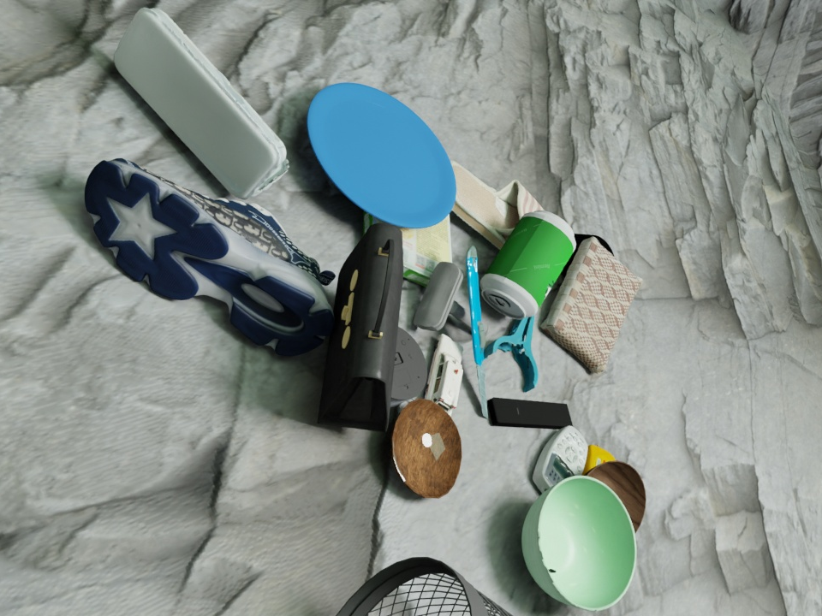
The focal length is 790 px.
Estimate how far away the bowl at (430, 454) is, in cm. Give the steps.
Edges: (426, 399), (426, 498)
Real span across the line of sight ~ 11.1 cm
Span in the image = 498 - 399 = 99 px
Depth = focal length * real span / span in the image = 790 * 11.1 / 99 = 88.6 cm
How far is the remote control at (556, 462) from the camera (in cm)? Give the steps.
Edges: (532, 474), (588, 448)
Real span across the line of sight ~ 8.1 cm
Span in the image = sqrt((588 - 532)**2 + (474 - 448)**2) = 62 px
Depth = focal length * real span / span in the image = 790 * 8.1 / 62 = 103.2 cm
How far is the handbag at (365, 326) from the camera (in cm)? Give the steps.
Edges: (380, 222), (352, 427)
Real span across the line of sight ~ 20.3 cm
Span in the image = sqrt((380 - 352)**2 + (427 - 222)**2) = 207 px
Depth = focal length * real span / span in the image = 790 * 20.3 / 207 = 77.5 cm
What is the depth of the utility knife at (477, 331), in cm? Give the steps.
Edges: (470, 246), (483, 417)
Real span across the line of sight ~ 21.5 cm
Span in the image = sqrt((483 - 470)**2 + (417 - 246)**2) = 171 px
Depth = focal length * real span / span in the image = 790 * 21.5 / 171 = 99.3 cm
